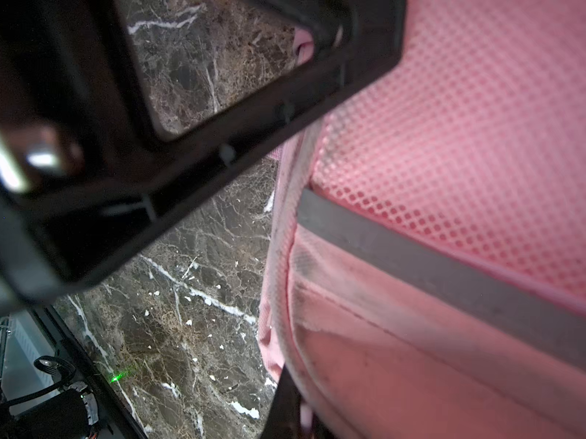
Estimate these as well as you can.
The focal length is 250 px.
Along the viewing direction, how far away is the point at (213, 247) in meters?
About 0.235 m

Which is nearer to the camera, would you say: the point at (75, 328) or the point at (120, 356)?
The point at (120, 356)

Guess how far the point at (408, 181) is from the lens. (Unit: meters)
About 0.061 m

